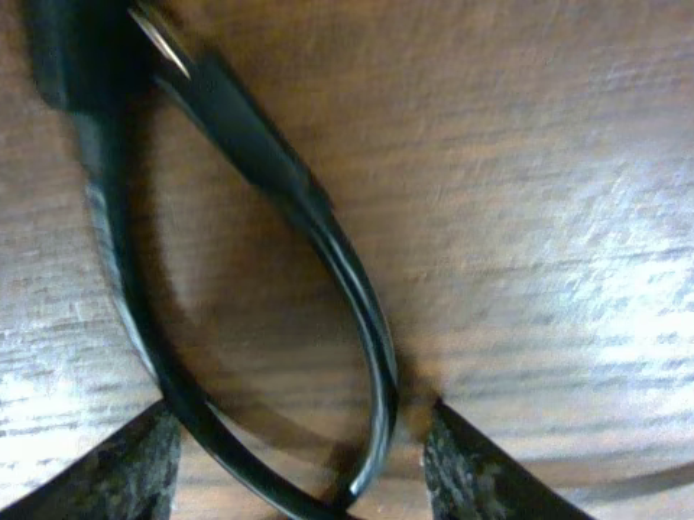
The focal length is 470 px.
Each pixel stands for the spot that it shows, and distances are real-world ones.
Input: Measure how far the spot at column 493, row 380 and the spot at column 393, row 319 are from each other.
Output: 0.025 metres
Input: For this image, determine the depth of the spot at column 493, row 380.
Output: 0.095 metres
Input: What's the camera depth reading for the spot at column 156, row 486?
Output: 0.081 metres
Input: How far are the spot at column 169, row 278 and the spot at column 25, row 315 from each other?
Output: 0.030 metres
